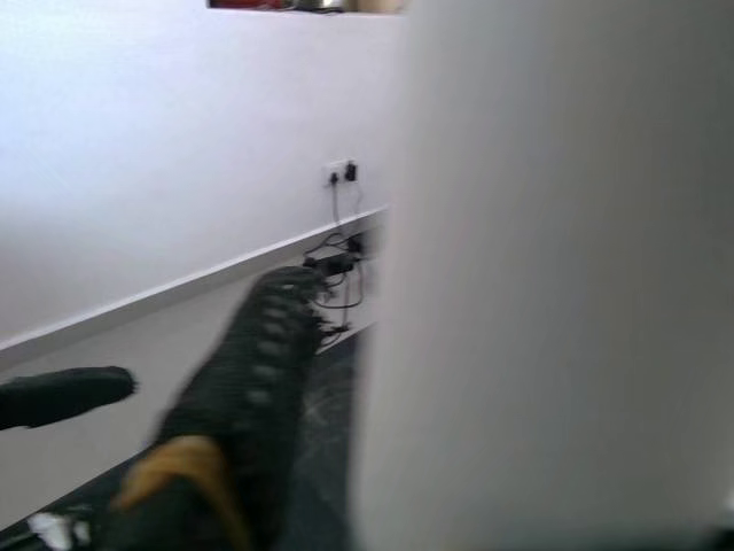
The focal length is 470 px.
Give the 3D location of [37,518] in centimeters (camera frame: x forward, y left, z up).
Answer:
(22.0, 16.0, -11.7)

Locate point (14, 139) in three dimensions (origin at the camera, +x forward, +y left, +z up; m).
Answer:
(0.991, 0.777, 0.287)

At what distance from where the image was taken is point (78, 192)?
3.661 ft

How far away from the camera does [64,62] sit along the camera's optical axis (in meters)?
0.989

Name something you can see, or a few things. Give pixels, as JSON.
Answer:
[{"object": "white leg", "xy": [551, 277]}]

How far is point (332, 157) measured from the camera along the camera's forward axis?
1574 millimetres

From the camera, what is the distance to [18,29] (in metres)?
0.923

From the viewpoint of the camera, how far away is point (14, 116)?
975 millimetres

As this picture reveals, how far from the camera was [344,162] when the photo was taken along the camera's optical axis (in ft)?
5.322

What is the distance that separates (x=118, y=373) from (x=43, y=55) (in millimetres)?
1037

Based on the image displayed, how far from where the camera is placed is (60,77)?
0.995m

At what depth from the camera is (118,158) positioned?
3.739ft
